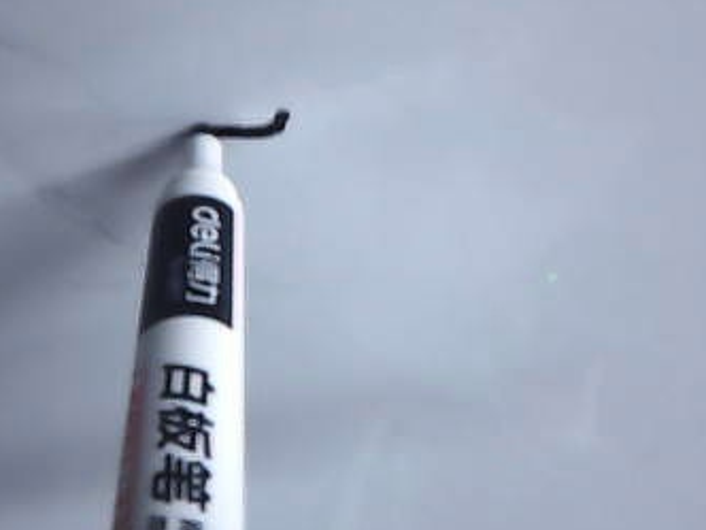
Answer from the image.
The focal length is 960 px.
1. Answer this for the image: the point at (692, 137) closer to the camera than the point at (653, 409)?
Yes.
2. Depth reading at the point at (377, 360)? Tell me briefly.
Roughly 19.1 centimetres from the viewpoint.
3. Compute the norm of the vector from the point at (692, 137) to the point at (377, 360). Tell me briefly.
About 7.0 centimetres.
